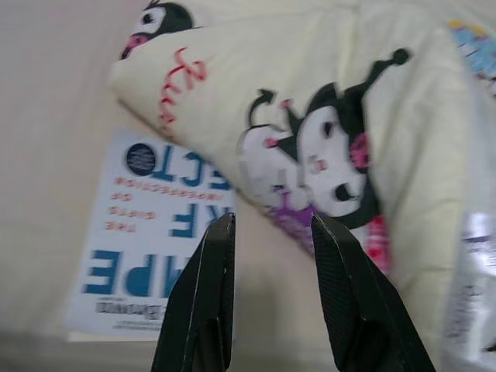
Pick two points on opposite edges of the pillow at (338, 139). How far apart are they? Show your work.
Real size ~ 25.7 cm
Endpoints: (272, 219), (437, 23)
Apparent size = sqrt((437 - 272)**2 + (219 - 23)**2) = 256 px
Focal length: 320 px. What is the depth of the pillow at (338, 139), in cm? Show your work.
Depth = focal length * real size / apparent size = 320 * 25.7 / 256 = 32.1 cm
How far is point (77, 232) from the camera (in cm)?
34.0
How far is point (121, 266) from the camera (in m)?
0.293
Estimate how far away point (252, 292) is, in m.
0.319
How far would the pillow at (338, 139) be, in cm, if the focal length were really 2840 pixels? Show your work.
Depth = focal length * real size / apparent size = 2840 * 25.7 / 256 = 285.1 cm
